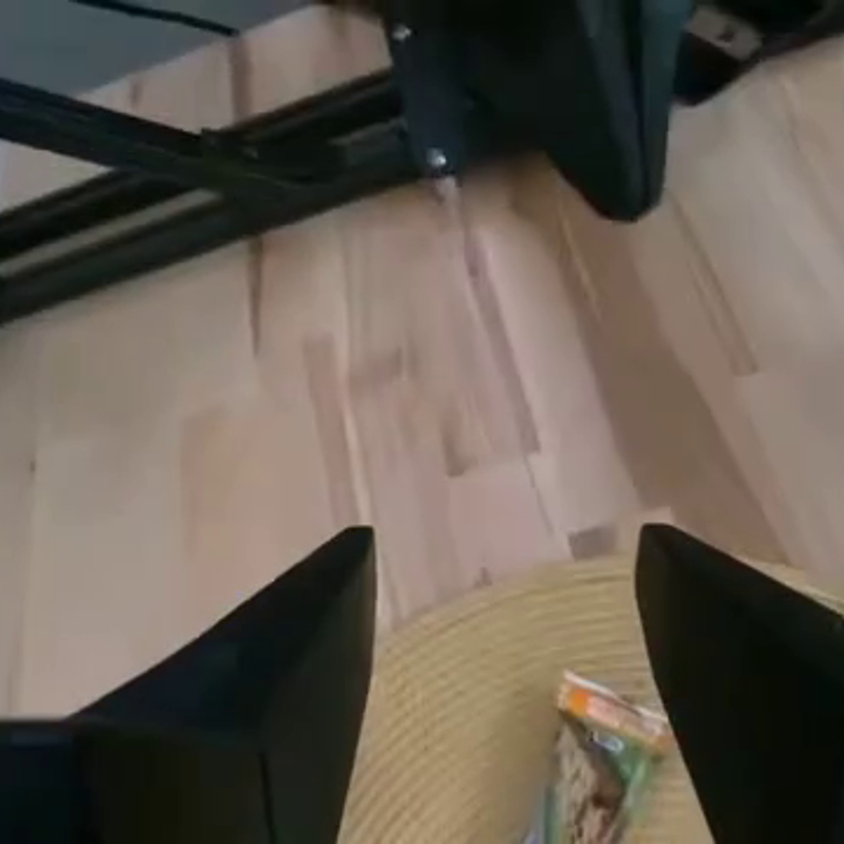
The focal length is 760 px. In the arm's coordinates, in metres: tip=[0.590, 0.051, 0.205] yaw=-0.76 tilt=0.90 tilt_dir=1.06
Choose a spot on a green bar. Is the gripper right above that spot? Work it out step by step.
Green bar: pixel (594, 749)
Where the gripper would land: (629, 733)
Offset right in the image ≈ -0.014 m
Offset up in the image ≈ -0.005 m
Image right, in the arm's axes = (cos(yaw), sin(yaw)) = (cos(-0.76), sin(-0.76)) = (0.725, -0.689)
Image up, in the arm's axes = (-sin(yaw), cos(yaw)) = (0.689, 0.725)
Move = offset right · image right + offset up · image up = -0.014 · (0.725, -0.689) + (-0.005) · (0.689, 0.725) = (-0.014, 0.006) m
New position = tip + move = (0.590, 0.051) + (-0.014, 0.006) = (0.576, 0.057) m
Distance to move = √((-0.014)² + 0.006²) = 0.015 m
Lined up (within 0.02 m)? 0.015 < 0.02, so yes
